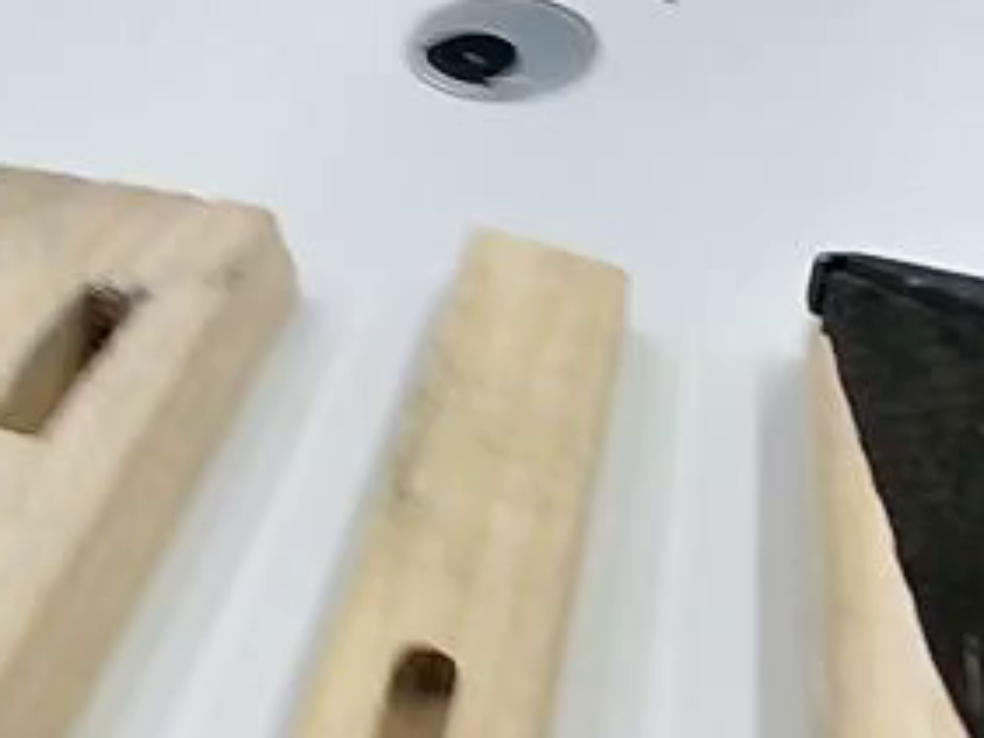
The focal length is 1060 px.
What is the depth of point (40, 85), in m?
0.32
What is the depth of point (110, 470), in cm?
18.8
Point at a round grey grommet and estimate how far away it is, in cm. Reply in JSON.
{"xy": [488, 43], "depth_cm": 32.7}
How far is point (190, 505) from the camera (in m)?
0.21
